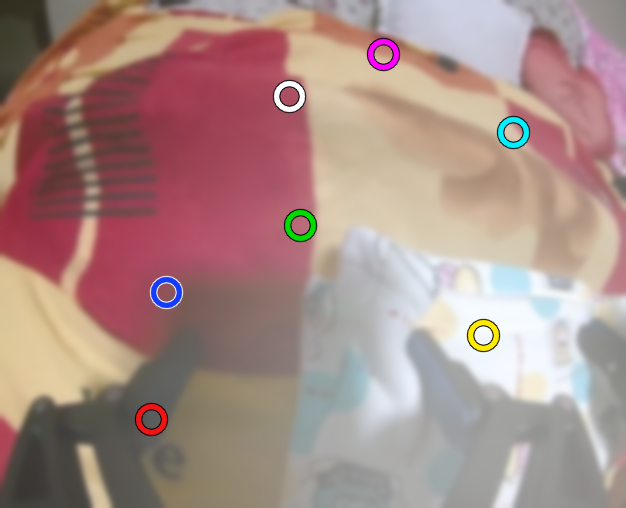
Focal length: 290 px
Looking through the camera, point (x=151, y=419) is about 64mm away.
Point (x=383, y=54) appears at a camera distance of 228mm.
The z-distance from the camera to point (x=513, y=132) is 228mm.
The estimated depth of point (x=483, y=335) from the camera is 106mm.
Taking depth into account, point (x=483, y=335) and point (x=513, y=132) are 243mm apart.
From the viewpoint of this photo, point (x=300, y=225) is 126mm away.
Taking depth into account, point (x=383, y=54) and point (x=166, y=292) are 277mm apart.
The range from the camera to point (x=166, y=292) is 117mm.
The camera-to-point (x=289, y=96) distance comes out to 109mm.
